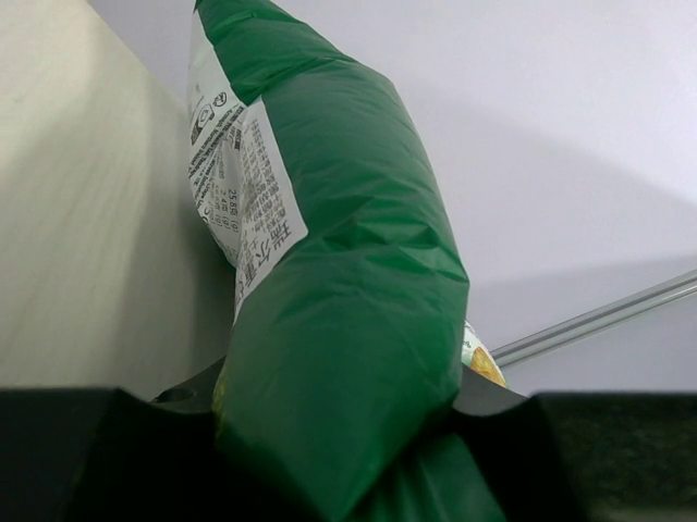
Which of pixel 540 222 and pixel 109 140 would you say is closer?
pixel 109 140

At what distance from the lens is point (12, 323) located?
10.6 centimetres

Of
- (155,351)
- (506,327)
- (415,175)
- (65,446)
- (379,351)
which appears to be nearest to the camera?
(65,446)

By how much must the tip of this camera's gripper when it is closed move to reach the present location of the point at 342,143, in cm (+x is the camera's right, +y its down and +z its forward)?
(0.0, -5.0, -4.3)

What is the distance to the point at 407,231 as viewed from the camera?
0.088 metres

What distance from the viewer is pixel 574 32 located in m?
0.383

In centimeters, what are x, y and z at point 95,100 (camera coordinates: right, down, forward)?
(-10.8, -7.0, 17.7)

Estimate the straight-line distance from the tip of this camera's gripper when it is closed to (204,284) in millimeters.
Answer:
78

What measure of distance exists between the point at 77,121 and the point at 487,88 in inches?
14.34

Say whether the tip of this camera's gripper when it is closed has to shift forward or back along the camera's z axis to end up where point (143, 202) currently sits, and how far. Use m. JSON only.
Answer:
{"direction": "forward", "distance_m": 0.028}

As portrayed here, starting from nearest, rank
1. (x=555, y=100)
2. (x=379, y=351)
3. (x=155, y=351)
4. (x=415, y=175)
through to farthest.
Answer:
1. (x=379, y=351)
2. (x=415, y=175)
3. (x=155, y=351)
4. (x=555, y=100)

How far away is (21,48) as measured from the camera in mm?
153

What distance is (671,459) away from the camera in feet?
0.103

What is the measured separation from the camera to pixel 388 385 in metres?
0.063

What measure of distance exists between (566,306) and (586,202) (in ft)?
0.800

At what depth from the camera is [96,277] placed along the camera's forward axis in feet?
0.446

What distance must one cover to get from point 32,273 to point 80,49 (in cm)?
12.2

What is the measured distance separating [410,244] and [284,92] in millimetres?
73

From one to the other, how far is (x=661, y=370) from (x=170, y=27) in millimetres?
813

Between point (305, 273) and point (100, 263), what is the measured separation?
96mm

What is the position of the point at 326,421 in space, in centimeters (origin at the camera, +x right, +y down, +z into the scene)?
(-0.3, 2.2, 5.8)

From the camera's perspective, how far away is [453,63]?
0.388 meters

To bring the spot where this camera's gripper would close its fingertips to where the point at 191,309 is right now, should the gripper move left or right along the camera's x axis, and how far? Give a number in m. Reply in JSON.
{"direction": "left", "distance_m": 0.064}

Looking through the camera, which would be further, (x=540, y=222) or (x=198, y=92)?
(x=540, y=222)

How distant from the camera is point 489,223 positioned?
55.2 centimetres

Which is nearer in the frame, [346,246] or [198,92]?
[346,246]

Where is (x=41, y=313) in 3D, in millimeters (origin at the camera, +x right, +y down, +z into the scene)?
(-84, 13, 114)
